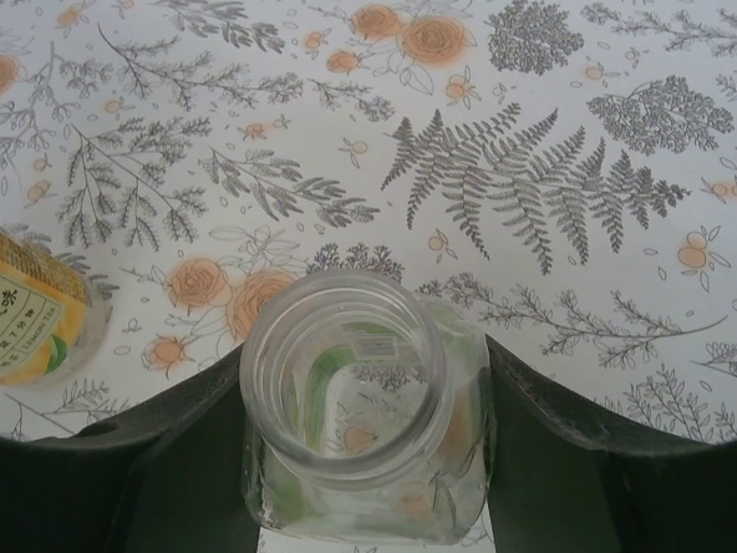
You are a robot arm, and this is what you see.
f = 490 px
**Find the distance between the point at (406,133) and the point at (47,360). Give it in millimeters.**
212

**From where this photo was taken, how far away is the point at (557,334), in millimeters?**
227

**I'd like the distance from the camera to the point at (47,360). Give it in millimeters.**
222

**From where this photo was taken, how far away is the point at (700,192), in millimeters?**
247

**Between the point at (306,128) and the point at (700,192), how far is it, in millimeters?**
216

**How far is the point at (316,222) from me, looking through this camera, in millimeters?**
263

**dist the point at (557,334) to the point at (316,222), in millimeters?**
134

